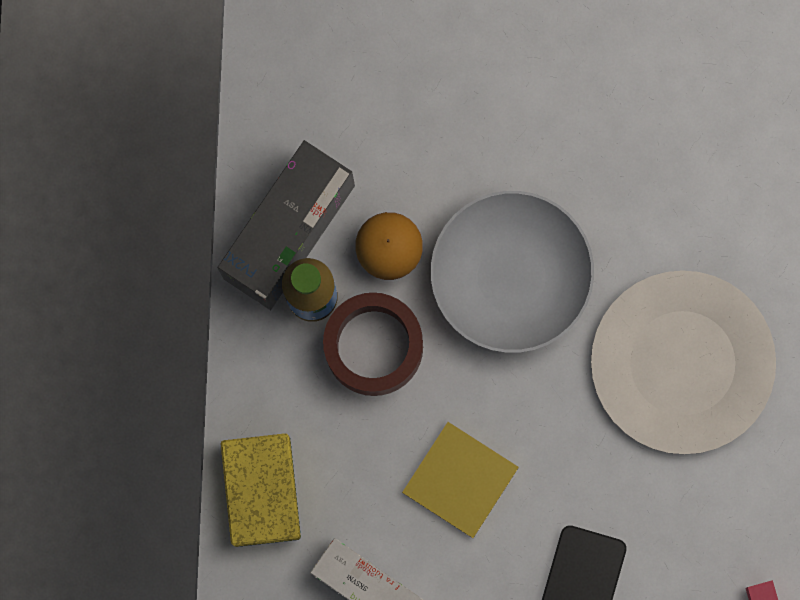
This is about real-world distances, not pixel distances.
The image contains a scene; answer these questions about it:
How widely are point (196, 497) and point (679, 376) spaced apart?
910mm

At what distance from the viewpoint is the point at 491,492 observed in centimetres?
328.3

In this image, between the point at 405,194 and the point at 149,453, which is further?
the point at 149,453

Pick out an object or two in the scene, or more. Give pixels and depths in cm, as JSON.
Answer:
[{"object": "bowl", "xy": [512, 271], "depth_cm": 331.8}, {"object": "bottle", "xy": [309, 289], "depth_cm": 317.7}]

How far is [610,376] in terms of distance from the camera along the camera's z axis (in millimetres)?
3294

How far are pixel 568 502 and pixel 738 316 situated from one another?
266 millimetres

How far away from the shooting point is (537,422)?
330.1 centimetres

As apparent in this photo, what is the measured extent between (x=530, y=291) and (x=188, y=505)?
0.84 meters

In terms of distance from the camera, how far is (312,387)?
3310 millimetres

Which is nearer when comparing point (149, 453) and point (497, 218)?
point (497, 218)

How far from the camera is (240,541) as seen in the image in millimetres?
3253

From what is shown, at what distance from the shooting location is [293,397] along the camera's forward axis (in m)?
3.31

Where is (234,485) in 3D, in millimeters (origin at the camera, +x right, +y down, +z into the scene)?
(-172, 193, 3261)

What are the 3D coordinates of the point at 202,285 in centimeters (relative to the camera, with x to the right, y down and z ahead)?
(-25.5, -1.9, 403.5)

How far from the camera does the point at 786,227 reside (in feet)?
10.90

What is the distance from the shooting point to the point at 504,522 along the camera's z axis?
3.29 m

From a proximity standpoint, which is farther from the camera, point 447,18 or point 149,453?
point 149,453

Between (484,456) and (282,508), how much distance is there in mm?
220
